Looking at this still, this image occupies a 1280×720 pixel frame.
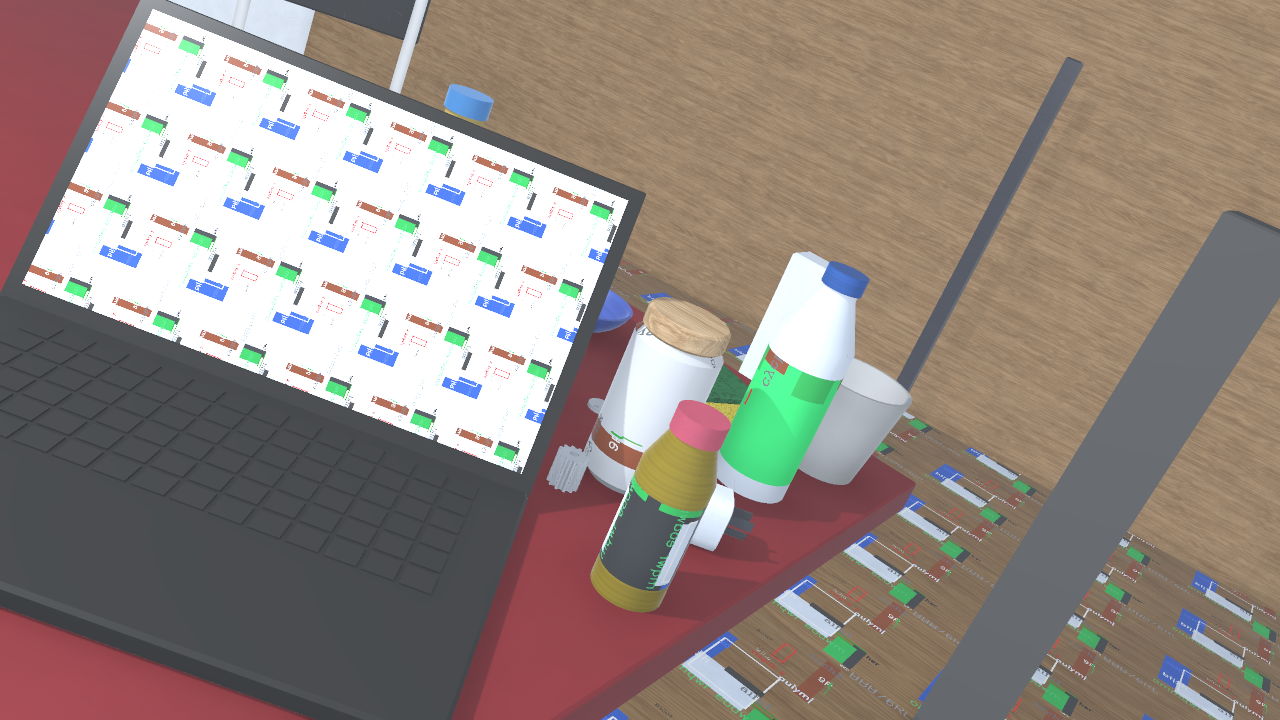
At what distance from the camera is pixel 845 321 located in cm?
72.4

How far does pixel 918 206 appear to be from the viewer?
341.7cm

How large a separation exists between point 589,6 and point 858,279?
3297 mm

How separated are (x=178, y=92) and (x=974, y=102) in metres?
3.026

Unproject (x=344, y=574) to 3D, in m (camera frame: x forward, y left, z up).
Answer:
(0.501, 0.139, -0.101)

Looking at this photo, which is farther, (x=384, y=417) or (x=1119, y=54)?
(x=1119, y=54)

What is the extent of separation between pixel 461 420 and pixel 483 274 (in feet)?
0.289

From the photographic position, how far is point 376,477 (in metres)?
0.583

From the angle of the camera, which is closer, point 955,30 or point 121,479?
point 121,479

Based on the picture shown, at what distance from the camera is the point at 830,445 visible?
2.700 feet

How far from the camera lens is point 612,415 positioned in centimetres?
68.4

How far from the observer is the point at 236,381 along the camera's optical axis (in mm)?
617

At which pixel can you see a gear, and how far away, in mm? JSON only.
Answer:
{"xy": [568, 468], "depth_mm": 667}

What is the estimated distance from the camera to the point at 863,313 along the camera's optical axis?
11.668ft

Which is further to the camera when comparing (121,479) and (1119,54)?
(1119,54)

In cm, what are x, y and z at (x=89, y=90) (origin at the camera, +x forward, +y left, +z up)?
(100.8, 51.9, 25.4)

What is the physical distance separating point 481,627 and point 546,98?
3.582 meters

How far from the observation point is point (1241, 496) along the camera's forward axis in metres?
3.173
